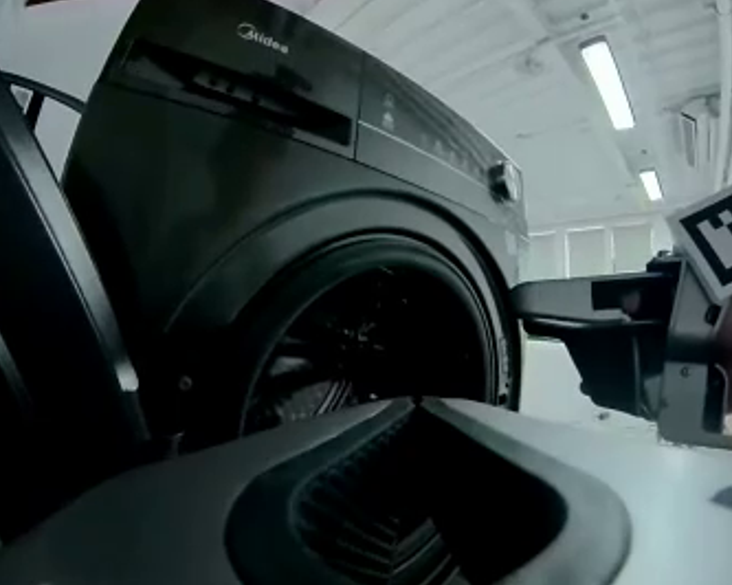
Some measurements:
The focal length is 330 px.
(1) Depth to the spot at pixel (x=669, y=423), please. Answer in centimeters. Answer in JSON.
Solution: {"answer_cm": 15.7}
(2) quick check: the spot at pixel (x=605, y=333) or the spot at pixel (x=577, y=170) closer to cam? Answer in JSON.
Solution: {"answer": "spot at pixel (x=605, y=333)"}
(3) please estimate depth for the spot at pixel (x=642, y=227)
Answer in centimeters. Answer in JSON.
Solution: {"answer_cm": 447.6}
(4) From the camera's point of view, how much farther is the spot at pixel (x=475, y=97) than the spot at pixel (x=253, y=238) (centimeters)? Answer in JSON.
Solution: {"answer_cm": 243.0}
